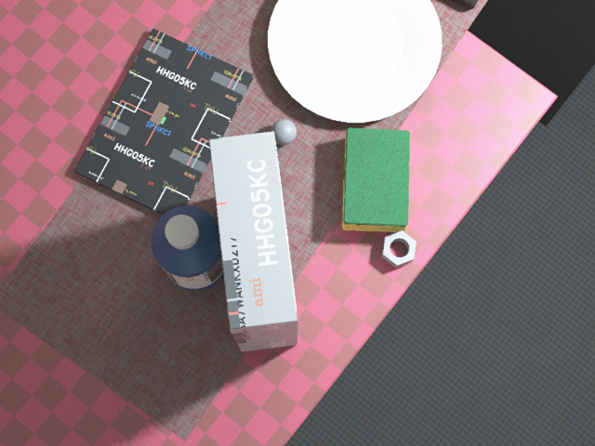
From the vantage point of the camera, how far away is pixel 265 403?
1.056m

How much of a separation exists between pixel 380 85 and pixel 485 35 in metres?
0.874

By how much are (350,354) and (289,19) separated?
0.368 m

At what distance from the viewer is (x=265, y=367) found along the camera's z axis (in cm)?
106.3

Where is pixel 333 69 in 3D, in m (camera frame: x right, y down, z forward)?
(0.039, -0.167, 1.128)

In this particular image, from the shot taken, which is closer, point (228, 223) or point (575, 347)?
point (228, 223)

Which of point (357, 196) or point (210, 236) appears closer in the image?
point (210, 236)

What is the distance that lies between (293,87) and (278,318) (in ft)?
1.074

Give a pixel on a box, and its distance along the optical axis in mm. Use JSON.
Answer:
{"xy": [254, 242], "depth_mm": 884}

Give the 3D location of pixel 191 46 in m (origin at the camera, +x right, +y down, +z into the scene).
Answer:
(-0.115, -0.191, 1.127)

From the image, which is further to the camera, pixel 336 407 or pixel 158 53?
pixel 336 407

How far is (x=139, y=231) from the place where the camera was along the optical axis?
1.093 metres

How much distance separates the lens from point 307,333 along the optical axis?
3.514 ft

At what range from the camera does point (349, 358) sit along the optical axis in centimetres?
106.6

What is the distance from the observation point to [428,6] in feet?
3.699

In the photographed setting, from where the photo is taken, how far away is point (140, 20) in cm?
114.4

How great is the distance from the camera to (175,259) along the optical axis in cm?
97.0

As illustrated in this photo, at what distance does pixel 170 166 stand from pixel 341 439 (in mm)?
998

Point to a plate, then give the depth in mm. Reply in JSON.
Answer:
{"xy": [354, 54], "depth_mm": 1132}
